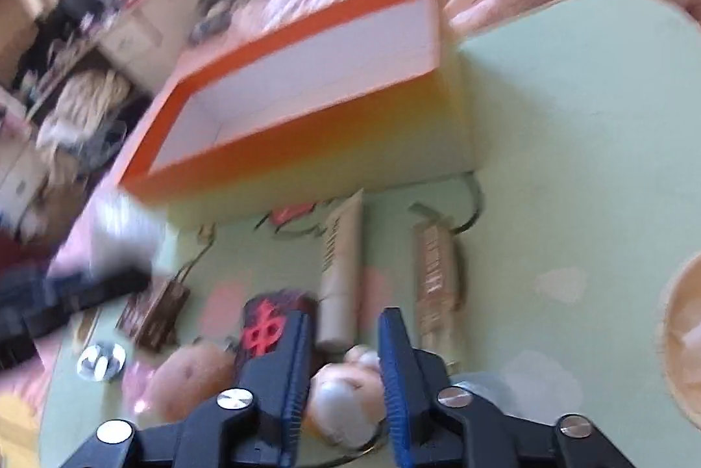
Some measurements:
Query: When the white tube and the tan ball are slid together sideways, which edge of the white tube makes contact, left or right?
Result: left
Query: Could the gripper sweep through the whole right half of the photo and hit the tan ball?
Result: no
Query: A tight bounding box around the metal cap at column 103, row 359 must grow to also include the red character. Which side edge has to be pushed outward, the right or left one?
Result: right
